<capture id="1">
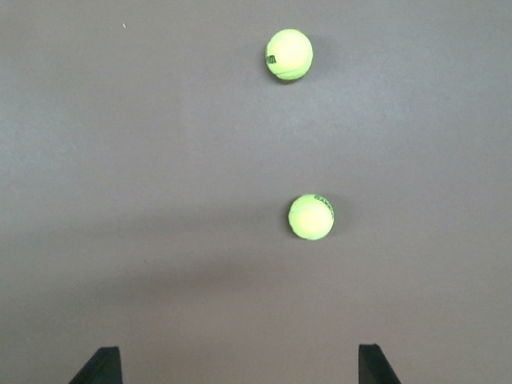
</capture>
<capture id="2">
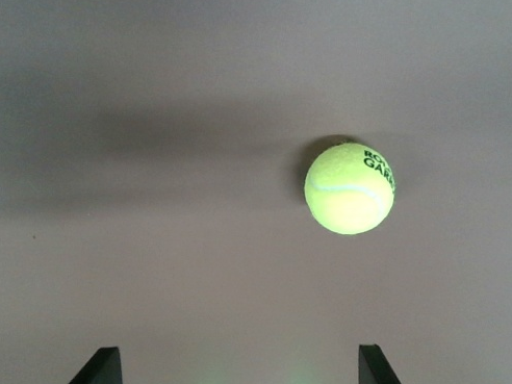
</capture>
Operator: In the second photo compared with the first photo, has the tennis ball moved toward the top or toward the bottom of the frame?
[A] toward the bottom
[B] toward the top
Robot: [A]
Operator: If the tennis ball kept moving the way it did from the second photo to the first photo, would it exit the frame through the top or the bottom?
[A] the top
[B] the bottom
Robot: [A]
